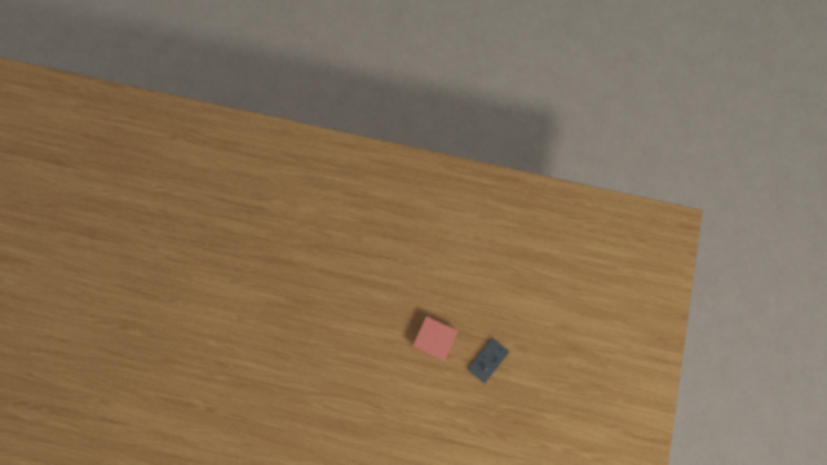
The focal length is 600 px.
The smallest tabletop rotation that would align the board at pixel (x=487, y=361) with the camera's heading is 38 degrees.
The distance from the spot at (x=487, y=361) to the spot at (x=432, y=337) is 120 mm.
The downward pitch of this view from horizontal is 79 degrees.
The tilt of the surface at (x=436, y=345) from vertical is 89 degrees.
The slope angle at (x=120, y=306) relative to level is 0 degrees.
